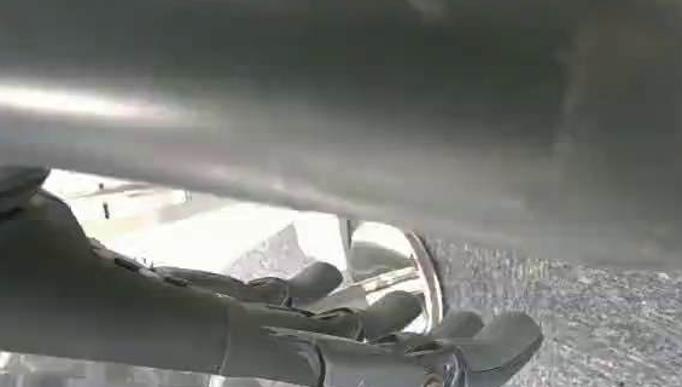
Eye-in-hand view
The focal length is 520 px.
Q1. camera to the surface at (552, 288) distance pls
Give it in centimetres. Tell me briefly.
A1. That's 81.6 cm.

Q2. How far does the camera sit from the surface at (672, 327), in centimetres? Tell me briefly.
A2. I'd say 64.6 cm.

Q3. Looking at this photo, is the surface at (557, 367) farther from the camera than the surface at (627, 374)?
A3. yes

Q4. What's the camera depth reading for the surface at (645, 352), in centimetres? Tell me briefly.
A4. The camera is 69.1 cm from the surface at (645, 352).

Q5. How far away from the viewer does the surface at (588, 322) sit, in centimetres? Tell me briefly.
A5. Estimated at 76.9 cm.

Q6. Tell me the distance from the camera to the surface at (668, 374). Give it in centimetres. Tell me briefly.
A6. I'd say 66.9 cm.

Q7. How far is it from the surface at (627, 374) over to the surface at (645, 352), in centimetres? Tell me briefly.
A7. The distance is about 5.5 cm.

